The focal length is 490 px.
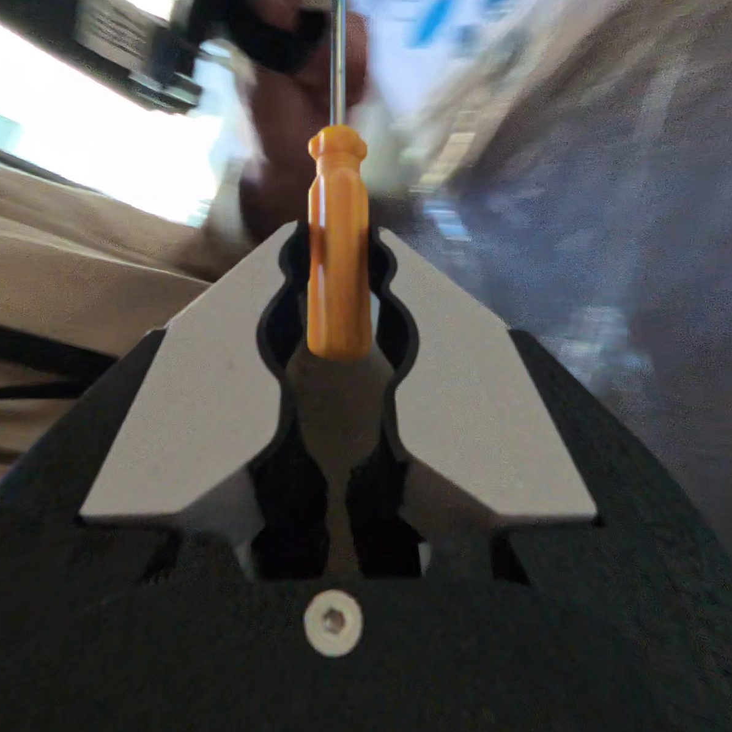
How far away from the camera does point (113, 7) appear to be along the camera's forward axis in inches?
8.59

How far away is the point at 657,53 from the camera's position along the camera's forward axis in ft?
0.543

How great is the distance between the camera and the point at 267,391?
8.2cm

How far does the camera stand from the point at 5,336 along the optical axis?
22.7 cm

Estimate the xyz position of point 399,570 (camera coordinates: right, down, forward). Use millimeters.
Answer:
(11, 74, 204)

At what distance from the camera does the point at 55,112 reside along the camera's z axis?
6.862 feet

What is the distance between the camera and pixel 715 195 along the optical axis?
143 millimetres

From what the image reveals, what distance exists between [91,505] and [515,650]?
53mm

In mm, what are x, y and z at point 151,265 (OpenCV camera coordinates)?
(-151, -73, 327)

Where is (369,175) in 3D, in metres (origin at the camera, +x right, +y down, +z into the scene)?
(0.000, -0.126, 0.302)

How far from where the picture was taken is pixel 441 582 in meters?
0.060

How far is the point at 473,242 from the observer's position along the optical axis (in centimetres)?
21.6

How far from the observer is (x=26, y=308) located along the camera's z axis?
0.802 feet
